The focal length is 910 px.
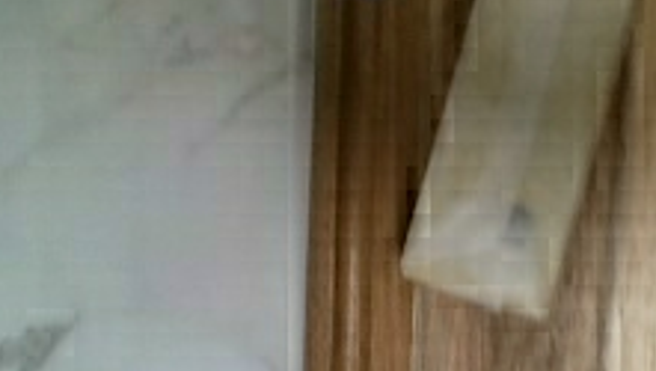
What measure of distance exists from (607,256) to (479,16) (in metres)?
0.06

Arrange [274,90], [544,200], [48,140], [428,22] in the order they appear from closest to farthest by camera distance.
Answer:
[544,200]
[428,22]
[274,90]
[48,140]

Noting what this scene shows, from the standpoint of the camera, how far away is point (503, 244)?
199 mm

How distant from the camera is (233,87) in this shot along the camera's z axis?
248 millimetres

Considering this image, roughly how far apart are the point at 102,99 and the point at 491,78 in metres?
0.11

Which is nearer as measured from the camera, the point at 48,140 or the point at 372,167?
the point at 372,167

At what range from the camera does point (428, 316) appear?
21.5 cm

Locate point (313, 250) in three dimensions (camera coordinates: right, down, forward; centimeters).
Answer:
(-0.4, 1.6, 23.0)

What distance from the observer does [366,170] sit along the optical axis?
223 millimetres

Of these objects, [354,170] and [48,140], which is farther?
[48,140]

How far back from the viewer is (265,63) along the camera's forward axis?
0.805 ft

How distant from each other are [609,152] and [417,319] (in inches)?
2.35

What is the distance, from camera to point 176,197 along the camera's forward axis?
0.25 metres

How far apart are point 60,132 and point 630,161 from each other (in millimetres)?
154

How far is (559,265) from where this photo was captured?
0.20 metres

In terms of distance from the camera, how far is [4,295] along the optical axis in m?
0.27

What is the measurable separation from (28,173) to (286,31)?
84 mm

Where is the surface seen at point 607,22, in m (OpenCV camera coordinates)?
(0.061, -0.036, 0.197)

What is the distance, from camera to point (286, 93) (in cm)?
24.3

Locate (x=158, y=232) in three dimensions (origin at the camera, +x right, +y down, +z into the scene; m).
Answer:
(-0.045, 0.013, 0.254)

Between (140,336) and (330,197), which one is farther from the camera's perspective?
(140,336)

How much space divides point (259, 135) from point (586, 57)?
0.294 ft

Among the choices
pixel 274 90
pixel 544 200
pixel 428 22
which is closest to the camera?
pixel 544 200
